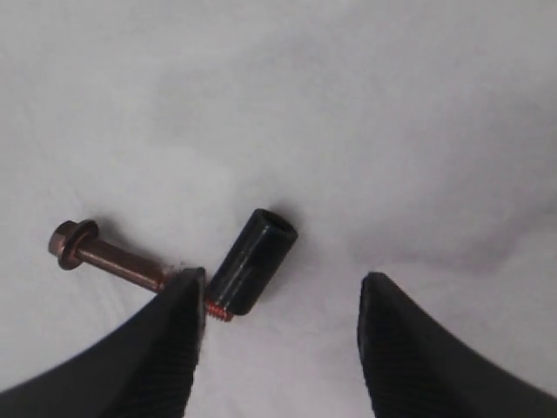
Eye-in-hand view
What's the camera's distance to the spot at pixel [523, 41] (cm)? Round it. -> Around 13cm.
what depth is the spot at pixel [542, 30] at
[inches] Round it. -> Somewhere near 5in.
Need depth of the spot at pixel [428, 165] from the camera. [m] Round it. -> That's 0.14m.
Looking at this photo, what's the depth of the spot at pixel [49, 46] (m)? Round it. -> Roughly 0.17m.
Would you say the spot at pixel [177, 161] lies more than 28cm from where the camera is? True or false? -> false
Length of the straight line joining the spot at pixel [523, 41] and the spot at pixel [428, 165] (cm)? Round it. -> It comes to 5cm.
